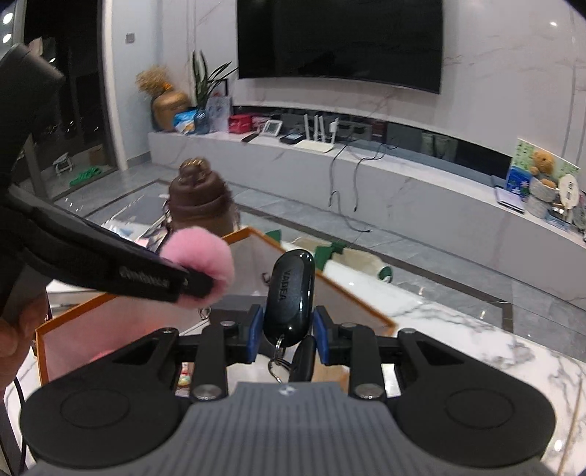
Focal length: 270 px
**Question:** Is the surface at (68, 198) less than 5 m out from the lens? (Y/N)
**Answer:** Y.

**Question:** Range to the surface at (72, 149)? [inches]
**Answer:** 92.1

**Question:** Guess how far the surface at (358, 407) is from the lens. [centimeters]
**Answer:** 5.0

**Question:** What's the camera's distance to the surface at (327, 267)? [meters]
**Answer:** 0.459

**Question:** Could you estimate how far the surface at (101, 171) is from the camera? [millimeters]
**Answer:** 2240

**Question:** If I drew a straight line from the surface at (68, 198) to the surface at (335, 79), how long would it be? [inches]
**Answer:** 91.8

